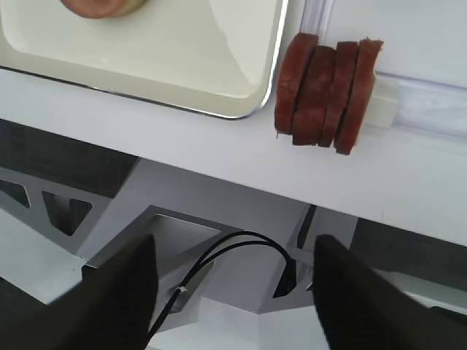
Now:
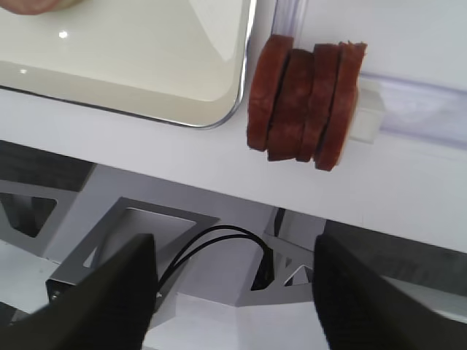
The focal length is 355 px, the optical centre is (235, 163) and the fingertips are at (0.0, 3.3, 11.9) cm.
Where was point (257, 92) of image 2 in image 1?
[285, 76]
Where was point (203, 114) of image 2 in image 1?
[236, 107]
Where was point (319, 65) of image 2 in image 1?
[340, 56]
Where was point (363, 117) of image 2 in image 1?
[380, 105]
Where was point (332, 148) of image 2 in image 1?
[351, 129]
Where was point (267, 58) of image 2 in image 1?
[294, 48]
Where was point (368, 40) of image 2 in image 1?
[385, 39]
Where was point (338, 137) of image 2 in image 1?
[356, 118]
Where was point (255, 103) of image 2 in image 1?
[282, 85]
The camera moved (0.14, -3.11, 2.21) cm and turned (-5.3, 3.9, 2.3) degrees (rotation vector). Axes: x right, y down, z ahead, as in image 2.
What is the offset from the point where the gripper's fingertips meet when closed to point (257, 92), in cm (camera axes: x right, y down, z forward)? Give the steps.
Match in image 1: (285, 76)
Lens distortion: small
Corrected for the turn = (285, 76) rotated by (5.3, -3.9, -2.3) degrees = (257, 40)
Shift in y = 40 - 92 = -52 px
Pixels from centre = 40 - 163 = -123 px
Depth = (focal length · move down - pixels from centre · move ahead) / shift = (355 · (-3.11) - (-123) · 2.21) / (-52) = (-1104.05 - (-271.83)) / (-52) = -832.22 / (-52) = 16.0 cm
Right of the camera = (x - centre x) · depth / focal length = (257 - 235) · 16.0 / 355 = 1.0 cm
Down from the camera = (y - centre y) · depth / focal length = (92 - 163) · 16.0 / 355 = -3.2 cm
From the fingertips = (right, down, depth) - fingertips = (1.0, -3.2, 16.0) - (0.0, 3.3, 11.9) = (1.0, -6.5, 4.1) cm
Between the fingers? no
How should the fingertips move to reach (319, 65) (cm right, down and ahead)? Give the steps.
Match in image 1: (340, 56)
Lens distortion: small
Corrected for the turn = (340, 56) rotated by (5.3, -3.9, -2.3) degrees = (312, 18)
Shift in y = 18 - 65 = -47 px
Pixels from centre = 18 - 163 = -145 px
Depth = (focal length · move down - pixels from centre · move ahead) / shift = (355 · (-3.11) - (-145) · 2.21) / (-47) = (-1104.05 - (-320.45)) / (-47) = -783.6 / (-47) = 16.7 cm
Right of the camera = (x - centre x) · depth / focal length = (319 - 235) · 16.7 / 355 = 4.0 cm
Down from the camera = (y - centre y) · depth / focal length = (65 - 163) · 16.7 / 355 = -4.6 cm
From the fingertips = (right, down, depth) - fingertips = (4.0, -4.6, 16.7) - (0.0, 3.3, 11.9) = (4.0, -7.9, 4.8) cm
Between the fingers? no
